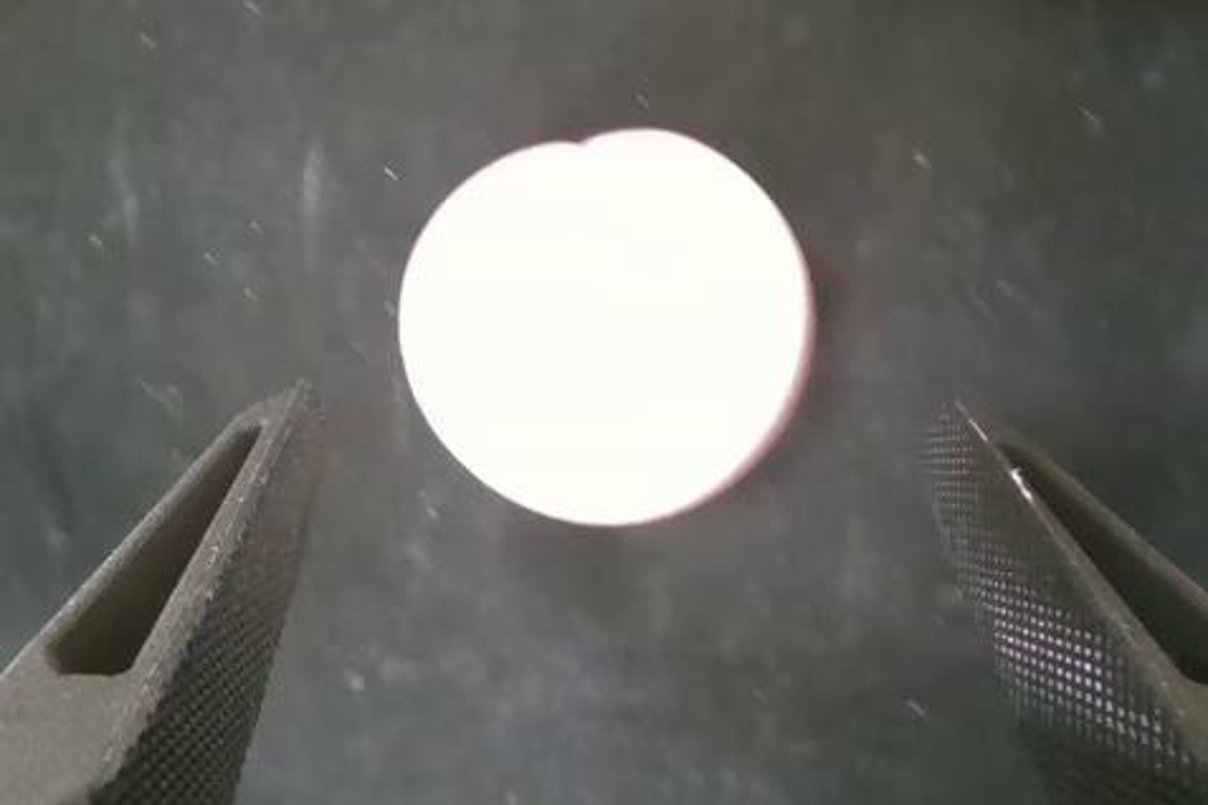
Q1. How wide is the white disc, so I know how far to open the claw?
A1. 2.7 in.

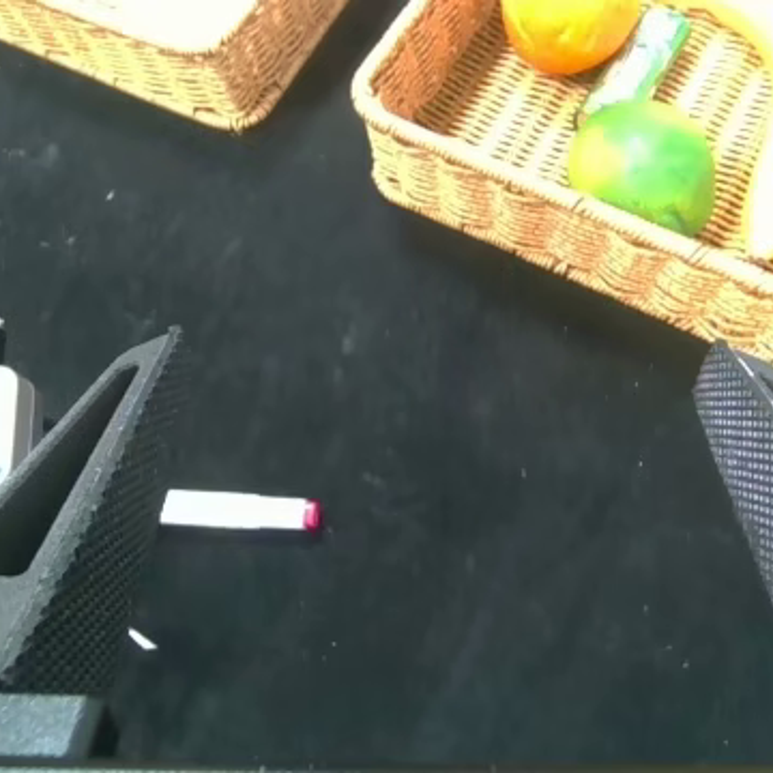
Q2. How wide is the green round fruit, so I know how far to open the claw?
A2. 2.6 in.

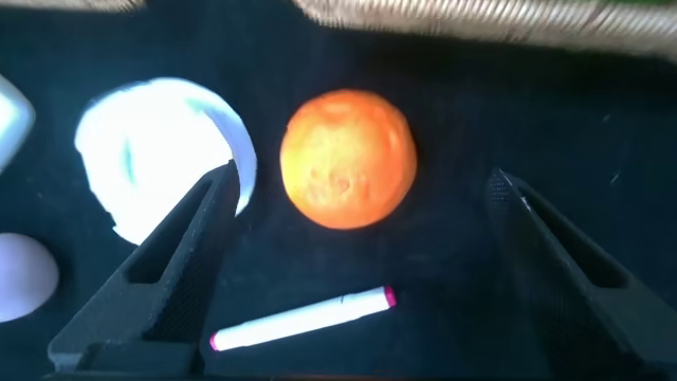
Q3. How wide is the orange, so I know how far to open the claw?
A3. 2.6 in.

